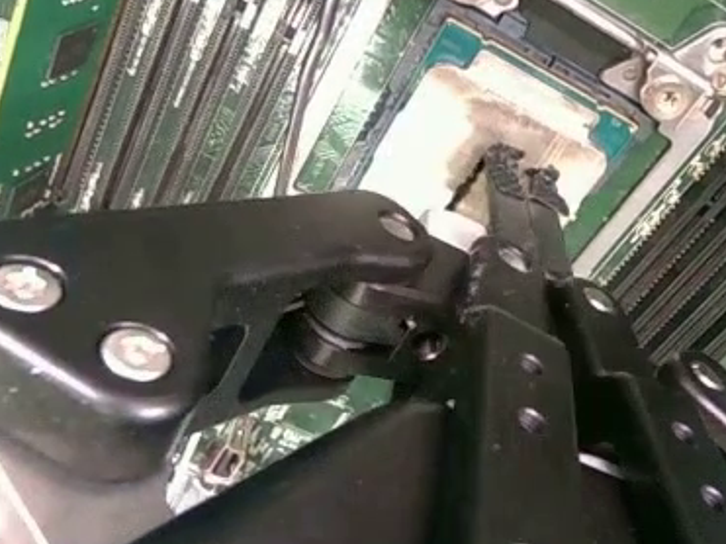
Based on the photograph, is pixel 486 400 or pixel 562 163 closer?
pixel 486 400

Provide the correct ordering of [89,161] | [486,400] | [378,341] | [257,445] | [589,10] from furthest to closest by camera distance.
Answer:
[257,445], [89,161], [589,10], [378,341], [486,400]

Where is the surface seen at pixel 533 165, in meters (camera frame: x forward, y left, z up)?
(0.161, -0.036, 0.023)

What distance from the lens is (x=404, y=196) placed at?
167 millimetres

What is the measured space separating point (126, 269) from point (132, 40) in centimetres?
9.1

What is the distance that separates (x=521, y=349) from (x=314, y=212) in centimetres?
3.4

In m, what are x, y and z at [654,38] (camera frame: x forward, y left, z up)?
(0.146, -0.057, 0.046)

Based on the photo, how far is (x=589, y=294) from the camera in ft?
0.41

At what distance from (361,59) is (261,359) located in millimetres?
73

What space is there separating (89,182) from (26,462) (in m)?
0.12

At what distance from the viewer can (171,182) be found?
177 millimetres

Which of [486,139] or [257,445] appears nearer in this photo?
[486,139]

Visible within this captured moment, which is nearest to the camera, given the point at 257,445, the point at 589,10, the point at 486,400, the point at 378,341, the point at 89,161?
the point at 486,400

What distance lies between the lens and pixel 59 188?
0.18m

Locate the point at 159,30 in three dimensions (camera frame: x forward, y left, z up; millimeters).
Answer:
(156, 39, 47)

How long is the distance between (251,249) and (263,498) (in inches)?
1.35

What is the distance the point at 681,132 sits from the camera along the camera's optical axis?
15.4 cm

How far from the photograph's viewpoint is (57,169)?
0.558 feet

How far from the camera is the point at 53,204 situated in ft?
0.59

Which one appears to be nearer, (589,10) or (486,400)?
(486,400)

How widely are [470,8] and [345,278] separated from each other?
7.0 centimetres

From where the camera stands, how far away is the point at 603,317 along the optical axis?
11.9cm

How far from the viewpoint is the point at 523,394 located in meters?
0.08
